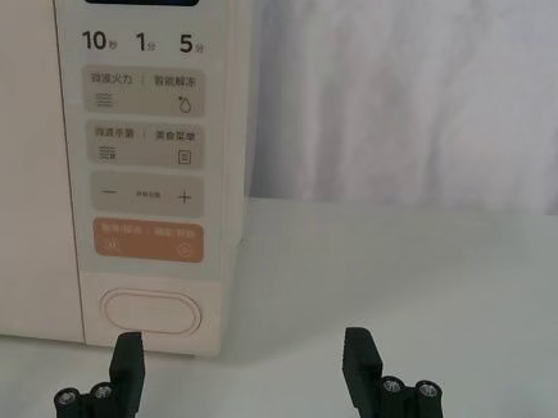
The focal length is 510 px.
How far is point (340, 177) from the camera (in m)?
0.604
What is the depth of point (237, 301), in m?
0.364
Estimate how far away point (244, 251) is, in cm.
42.5
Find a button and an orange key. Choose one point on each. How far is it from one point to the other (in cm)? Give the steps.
Button: at (150, 312), depth ≈ 28.6 cm
Orange key: at (150, 241), depth ≈ 26.8 cm
Offset across the image ≈ 4.2 cm
Depth offset = 28.6 - 26.8 = 1.8 cm
Total distance = √(offset across the image² + depth offset²) = √(4.2² + 1.8²) = 4.6 cm
